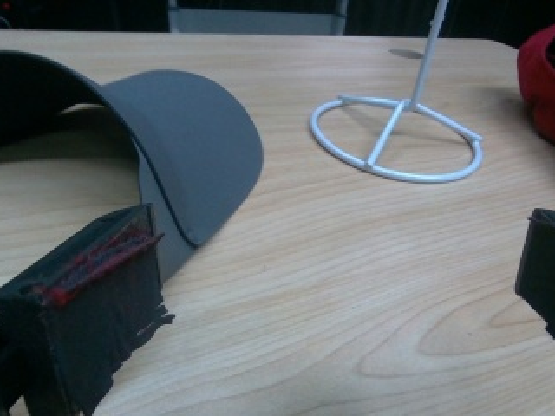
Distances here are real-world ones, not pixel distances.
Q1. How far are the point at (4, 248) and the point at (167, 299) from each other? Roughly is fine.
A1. My estimate is 8 centimetres.

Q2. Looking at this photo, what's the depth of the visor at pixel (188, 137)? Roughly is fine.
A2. Looks like 22 centimetres.

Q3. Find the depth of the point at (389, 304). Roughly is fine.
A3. About 17 centimetres from the camera.

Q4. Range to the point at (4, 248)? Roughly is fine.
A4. 18 centimetres from the camera.

